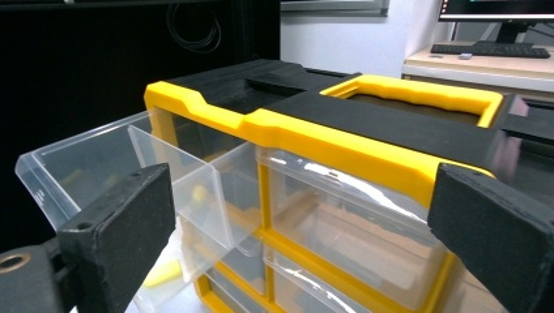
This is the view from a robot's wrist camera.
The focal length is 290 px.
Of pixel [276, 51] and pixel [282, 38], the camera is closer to pixel [276, 51].
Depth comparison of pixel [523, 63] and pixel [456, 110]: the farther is pixel [523, 63].
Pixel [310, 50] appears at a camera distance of 60.4 in.
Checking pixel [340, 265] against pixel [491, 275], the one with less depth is pixel [491, 275].
